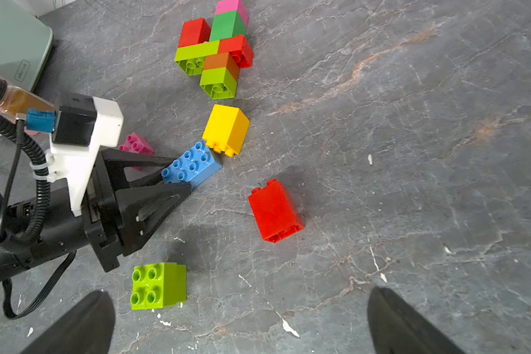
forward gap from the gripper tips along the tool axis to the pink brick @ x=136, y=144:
0.246 meters
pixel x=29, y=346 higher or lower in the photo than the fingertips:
lower
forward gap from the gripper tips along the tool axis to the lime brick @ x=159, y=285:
0.090 meters
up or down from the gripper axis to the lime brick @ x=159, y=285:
down
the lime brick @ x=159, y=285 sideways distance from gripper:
left: 0.068 meters
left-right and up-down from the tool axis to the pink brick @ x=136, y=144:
left: 0.133 meters and down: 0.064 meters
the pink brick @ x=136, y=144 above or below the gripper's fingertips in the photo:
above
